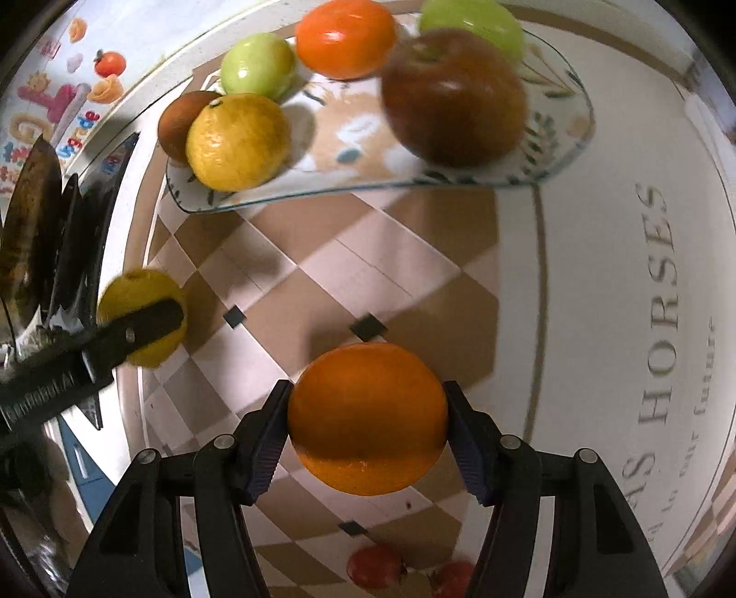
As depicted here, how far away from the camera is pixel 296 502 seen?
0.14 m

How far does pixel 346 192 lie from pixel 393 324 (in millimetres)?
72

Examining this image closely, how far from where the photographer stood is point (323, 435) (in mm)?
83

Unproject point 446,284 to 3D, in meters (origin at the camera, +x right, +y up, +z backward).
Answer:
(0.036, 0.012, -0.124)

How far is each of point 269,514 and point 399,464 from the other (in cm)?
12.6

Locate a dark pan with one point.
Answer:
(27, 221)

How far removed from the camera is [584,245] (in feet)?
0.34

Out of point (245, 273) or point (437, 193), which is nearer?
point (437, 193)

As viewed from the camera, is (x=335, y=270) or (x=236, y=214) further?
(x=236, y=214)

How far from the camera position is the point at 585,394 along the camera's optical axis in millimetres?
102

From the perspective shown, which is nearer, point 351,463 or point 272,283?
point 351,463

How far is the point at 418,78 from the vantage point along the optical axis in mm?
72

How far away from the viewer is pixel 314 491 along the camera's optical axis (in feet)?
0.44

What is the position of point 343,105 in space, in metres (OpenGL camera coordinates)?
(-0.013, 0.122, -0.136)

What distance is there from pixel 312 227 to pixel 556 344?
0.438ft

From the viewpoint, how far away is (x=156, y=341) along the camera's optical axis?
11.0 cm

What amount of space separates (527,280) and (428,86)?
3.57 inches

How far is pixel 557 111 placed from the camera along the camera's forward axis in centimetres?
9.7

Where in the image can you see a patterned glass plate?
[552, 147]
